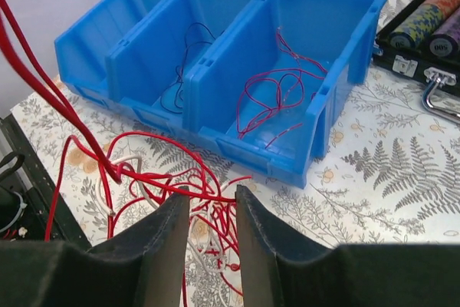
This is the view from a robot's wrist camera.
**If the blue tray seen at (121,54) swapped spots with whatever lies at the centre of the frame, would the blue tray seen at (121,54) head left or right?**
right

**From the viewpoint of someone looking out from the camera, is the black case seen at (408,62) on their left or right?**
right

